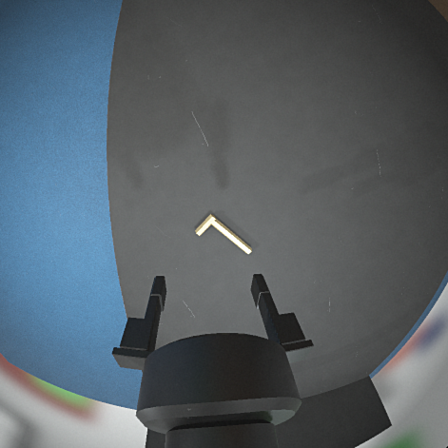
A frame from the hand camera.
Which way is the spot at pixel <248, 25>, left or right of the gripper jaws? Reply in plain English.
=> Relative to the end effector, the spot at pixel <248, 25> falls on the right.
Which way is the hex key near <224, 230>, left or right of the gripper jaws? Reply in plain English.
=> Relative to the end effector, the hex key near <224, 230> falls on the right.
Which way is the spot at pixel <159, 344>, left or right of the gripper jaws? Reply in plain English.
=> Relative to the end effector, the spot at pixel <159, 344> falls on the left.
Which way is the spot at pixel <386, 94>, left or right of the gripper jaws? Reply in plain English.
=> Relative to the end effector, the spot at pixel <386, 94> falls on the right.
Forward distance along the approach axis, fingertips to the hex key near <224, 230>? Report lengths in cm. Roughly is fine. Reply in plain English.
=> The forward distance from the fingertips along the gripper's pointing direction to the hex key near <224, 230> is 9 cm.
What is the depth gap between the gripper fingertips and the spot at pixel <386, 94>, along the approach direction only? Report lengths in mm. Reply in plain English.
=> Moving straight along its axis, the tool tip reaches the level of the spot at pixel <386, 94> after 94 mm.
